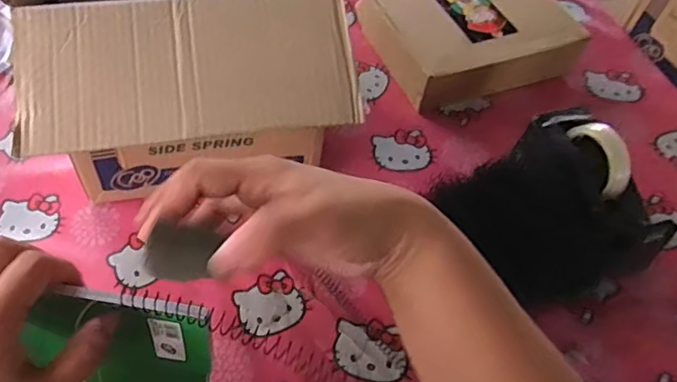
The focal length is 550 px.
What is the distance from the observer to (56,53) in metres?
0.451

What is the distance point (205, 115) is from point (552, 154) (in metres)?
0.463

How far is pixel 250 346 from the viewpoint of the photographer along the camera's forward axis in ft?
1.949

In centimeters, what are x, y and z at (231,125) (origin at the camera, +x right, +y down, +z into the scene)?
(-9.2, -5.5, 45.6)

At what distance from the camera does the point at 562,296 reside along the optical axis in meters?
0.661

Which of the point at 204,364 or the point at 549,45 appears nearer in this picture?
the point at 204,364

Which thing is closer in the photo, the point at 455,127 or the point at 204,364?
the point at 204,364

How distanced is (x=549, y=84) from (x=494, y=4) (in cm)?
14.9

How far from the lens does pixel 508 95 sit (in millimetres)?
881

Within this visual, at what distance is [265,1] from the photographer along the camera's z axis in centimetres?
49.9

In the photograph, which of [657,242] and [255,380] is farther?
[657,242]

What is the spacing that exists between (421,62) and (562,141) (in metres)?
0.211

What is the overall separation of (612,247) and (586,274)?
0.129 feet

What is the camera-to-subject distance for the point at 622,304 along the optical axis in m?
0.682

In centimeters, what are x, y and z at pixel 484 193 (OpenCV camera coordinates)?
(19.1, 0.4, 77.4)

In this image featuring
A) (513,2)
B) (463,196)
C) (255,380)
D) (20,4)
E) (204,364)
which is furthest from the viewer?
(513,2)

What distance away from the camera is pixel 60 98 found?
1.445 feet

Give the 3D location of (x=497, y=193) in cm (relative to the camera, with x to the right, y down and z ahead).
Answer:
(20.3, 0.4, 76.2)

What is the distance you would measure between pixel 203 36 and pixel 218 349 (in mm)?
328

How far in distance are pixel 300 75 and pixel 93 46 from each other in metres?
0.184

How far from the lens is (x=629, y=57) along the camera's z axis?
37.14 inches

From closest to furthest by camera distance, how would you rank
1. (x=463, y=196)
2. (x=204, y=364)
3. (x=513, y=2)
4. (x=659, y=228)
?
(x=204, y=364), (x=659, y=228), (x=463, y=196), (x=513, y=2)

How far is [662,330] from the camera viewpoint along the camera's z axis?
671 millimetres
